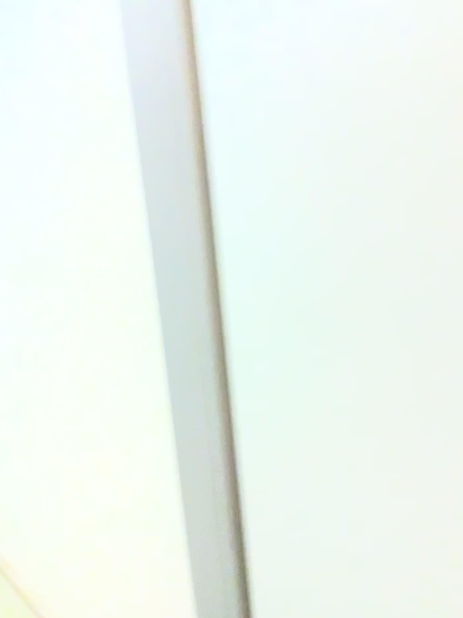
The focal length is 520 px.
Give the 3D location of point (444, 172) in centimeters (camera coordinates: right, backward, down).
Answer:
(11, -26, -7)

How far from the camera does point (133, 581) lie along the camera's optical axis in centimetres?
122

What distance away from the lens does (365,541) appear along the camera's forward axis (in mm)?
412

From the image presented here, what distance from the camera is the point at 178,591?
111cm

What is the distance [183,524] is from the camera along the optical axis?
0.84 m

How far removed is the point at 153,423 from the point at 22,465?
0.79 meters

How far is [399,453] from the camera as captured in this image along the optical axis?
35cm

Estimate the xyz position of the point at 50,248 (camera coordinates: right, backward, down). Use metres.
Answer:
(-0.39, -1.12, -0.13)

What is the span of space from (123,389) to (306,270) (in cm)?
70

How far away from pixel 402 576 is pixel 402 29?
36 cm

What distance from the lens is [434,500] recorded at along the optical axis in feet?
1.06

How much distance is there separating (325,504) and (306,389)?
0.10 meters

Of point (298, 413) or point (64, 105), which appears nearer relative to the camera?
point (298, 413)

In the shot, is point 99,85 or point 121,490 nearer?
point 99,85

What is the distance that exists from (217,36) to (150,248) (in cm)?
32

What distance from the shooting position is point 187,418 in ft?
2.54

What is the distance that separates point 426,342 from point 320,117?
185 mm

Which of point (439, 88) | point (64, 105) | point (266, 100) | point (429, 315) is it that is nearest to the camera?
point (439, 88)

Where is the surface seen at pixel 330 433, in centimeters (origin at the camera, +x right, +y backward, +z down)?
(8, -44, 10)

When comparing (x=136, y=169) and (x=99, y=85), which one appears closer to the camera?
(x=136, y=169)

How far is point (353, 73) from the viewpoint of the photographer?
0.33 m

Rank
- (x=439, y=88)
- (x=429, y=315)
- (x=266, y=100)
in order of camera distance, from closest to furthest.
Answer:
(x=439, y=88) < (x=429, y=315) < (x=266, y=100)

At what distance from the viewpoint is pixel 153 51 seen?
657 millimetres
